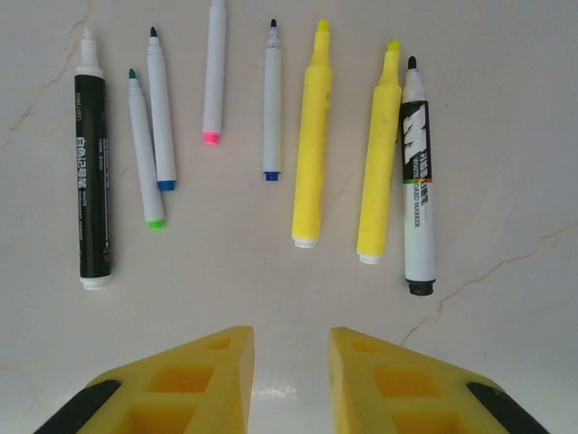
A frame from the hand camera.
If I push the black-and-white whiteboard marker at (420, 249) from its right side, will it move toward the centre or away from the centre of the photo?
a) toward the centre
b) away from the centre
a)
Does a push to the right in the image carry the black marker at (91, 140) away from or toward the black-and-white whiteboard marker at (420, 249)?
a) away from
b) toward
b)
